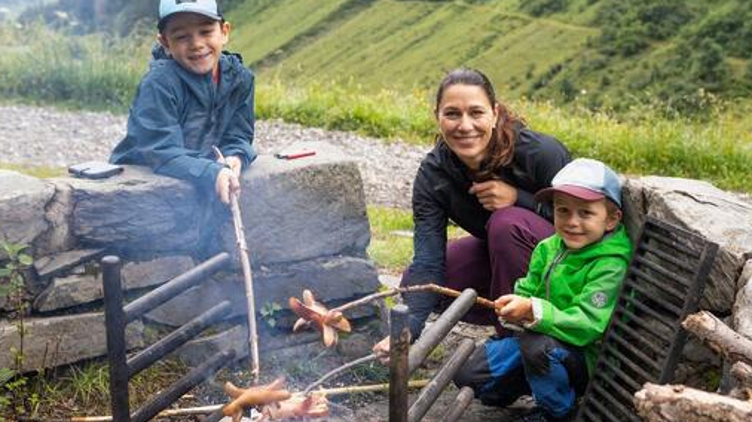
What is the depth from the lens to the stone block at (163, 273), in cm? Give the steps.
Opposite edges: (122, 276), (195, 264)
Real size across the line of sight ≈ 36.1 cm
Size in pixels = √((195 - 122)² + (276 - 264)²) = 74 px
Focal length ≈ 870 px
Depth = focal length × real size / size in pixels = 870 × 36.1 / 74 = 424.4 cm
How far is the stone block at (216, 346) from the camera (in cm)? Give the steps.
Opposite edges: (176, 354), (247, 336)
Real size across the line of sight ≈ 37.1 cm
Size in pixels = √((247 - 176)² + (354 - 336)²) = 73 px
Depth = focal length × real size / size in pixels = 870 × 37.1 / 73 = 442.2 cm
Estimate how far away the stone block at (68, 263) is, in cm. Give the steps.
Opposite edges: (34, 272), (104, 249)
Real size across the line of sight ≈ 33.7 cm
Size in pixels = √((104 - 34)² + (272 - 249)²) = 74 px
Depth = focal length × real size / size in pixels = 870 × 33.7 / 74 = 396.2 cm
